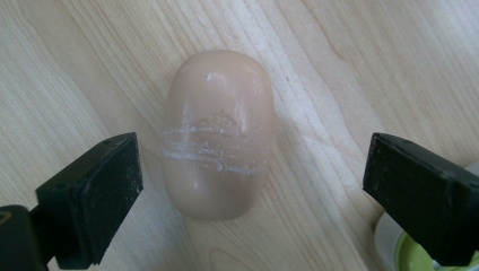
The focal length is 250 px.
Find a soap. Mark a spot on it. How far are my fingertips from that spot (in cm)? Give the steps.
Where the fingertips would meet: at (258, 149), depth ≈ 11.2 cm
Soap: at (220, 111), depth ≈ 12.0 cm
Forward = object depth - fingertip depth = 12.0 - 11.2 = 0.8 cm
Right of the fingertips ≈ -1.8 cm
Down from the fingertips ≈ -1.8 cm
Straight-line distance = sqrt(forward^2 + right^2 + down^2) = sqrt(0.8^2 + (-1.8)^2 + (-1.8)^2) = 2.7 cm
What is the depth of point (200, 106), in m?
0.120
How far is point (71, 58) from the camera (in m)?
0.141
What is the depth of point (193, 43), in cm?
14.2
